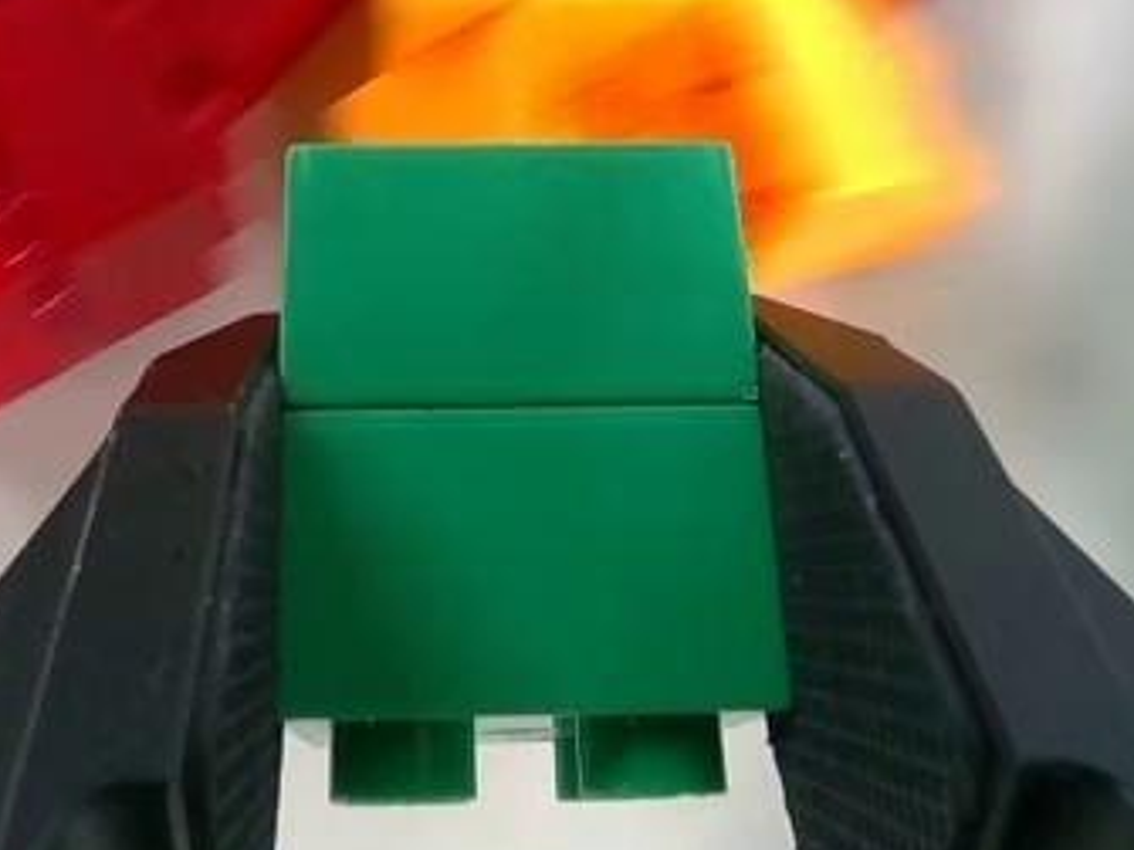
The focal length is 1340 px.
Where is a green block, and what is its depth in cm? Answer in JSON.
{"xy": [472, 272], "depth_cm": 9.1}
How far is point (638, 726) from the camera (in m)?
0.084
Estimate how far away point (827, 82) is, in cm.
15.6
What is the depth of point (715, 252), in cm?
9.2
